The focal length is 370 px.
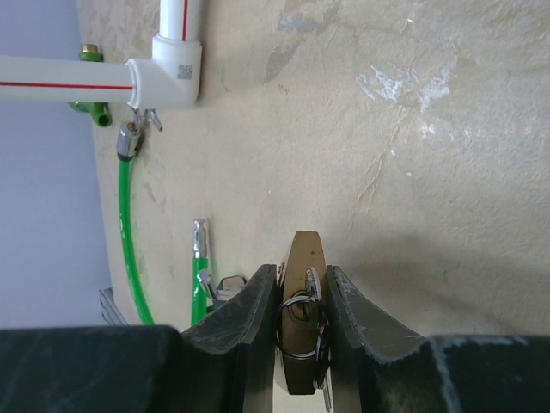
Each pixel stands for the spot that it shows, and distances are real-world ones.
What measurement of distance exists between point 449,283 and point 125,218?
1.548ft

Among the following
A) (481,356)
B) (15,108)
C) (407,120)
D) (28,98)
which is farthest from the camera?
(15,108)

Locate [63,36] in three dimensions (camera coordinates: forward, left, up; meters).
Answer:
(0.666, 0.358, 0.288)

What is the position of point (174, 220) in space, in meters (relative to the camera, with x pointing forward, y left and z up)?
(0.380, 0.098, -0.014)

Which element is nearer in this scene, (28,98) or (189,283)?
(28,98)

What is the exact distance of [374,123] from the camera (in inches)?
6.26

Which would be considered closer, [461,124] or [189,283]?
[461,124]

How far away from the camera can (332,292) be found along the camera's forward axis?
0.111m

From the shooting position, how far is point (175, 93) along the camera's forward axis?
27.5 centimetres

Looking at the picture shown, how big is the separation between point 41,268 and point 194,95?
1.952 feet

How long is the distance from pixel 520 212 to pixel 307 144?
0.111 meters

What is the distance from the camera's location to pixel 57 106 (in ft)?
2.237

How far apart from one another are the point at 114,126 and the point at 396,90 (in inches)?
18.15

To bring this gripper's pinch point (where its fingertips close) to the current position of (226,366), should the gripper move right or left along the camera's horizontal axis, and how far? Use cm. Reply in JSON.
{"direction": "left", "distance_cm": 1.9}

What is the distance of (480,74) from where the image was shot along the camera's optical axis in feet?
0.391

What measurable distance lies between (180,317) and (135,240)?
6.07 inches

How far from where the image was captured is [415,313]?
0.154m

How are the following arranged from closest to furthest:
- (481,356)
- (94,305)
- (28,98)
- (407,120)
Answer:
(481,356), (407,120), (28,98), (94,305)

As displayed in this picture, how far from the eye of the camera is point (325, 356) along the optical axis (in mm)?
120

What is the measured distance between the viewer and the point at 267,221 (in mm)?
241

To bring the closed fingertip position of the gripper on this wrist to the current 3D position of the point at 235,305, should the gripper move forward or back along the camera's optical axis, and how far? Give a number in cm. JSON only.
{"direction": "back", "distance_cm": 5.0}

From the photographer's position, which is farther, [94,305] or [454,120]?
[94,305]

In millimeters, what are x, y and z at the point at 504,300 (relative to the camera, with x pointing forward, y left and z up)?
(122, -80, -33)

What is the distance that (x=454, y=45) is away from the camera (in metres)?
0.125

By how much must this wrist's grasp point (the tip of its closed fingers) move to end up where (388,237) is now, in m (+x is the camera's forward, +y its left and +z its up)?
(0.014, -0.039, 0.014)

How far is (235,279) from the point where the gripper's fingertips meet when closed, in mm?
134

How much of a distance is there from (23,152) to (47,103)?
93 millimetres
